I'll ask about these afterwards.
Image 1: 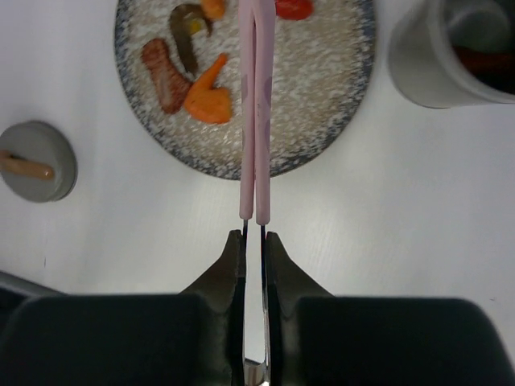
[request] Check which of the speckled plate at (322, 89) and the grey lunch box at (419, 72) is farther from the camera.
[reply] the speckled plate
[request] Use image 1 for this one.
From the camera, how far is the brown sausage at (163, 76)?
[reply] 0.34 meters
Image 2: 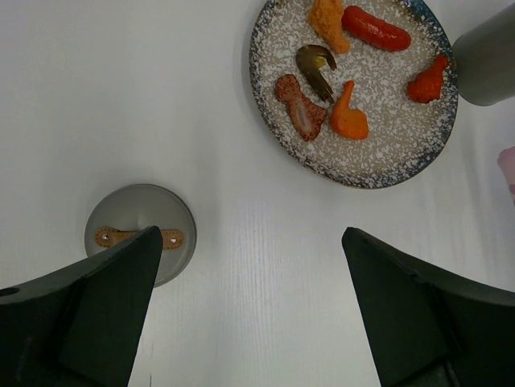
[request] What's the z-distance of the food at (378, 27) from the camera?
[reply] 0.36 meters
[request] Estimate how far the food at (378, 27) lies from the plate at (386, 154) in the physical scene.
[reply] 0.15 meters
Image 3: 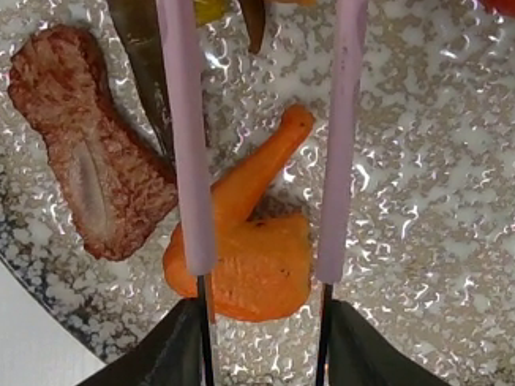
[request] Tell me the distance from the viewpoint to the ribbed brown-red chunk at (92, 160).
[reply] 0.21 meters
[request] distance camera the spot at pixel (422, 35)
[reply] 0.18 meters
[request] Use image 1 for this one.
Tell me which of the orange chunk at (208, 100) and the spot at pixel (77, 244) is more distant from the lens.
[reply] the spot at pixel (77, 244)
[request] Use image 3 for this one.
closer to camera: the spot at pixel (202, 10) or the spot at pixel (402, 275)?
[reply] the spot at pixel (202, 10)
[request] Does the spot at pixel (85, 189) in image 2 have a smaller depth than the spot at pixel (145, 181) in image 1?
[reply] yep
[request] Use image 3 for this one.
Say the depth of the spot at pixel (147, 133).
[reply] 0.21 meters
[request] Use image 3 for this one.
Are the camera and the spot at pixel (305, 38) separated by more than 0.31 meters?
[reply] nope
